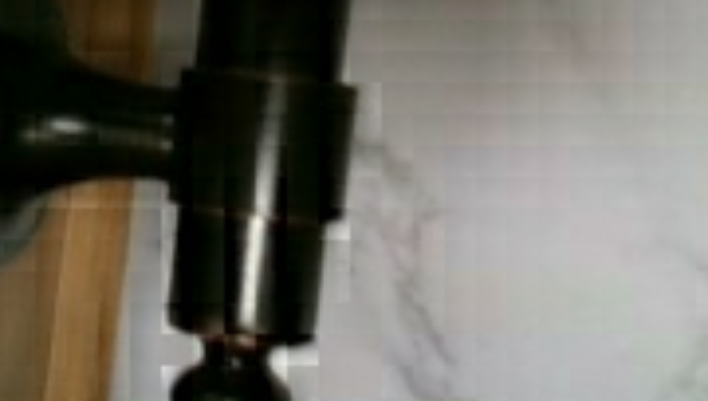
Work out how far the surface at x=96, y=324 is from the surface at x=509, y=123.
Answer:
approx 94 millimetres
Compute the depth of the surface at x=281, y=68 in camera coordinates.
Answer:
It's 162 millimetres away.
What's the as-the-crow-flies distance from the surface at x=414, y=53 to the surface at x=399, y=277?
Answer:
It's about 47 millimetres.
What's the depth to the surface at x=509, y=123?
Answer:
251 millimetres from the camera.
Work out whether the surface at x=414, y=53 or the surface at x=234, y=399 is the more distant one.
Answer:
I'd go with the surface at x=414, y=53.
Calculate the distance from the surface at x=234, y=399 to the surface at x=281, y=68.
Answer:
45 millimetres
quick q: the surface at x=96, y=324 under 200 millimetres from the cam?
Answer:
No.
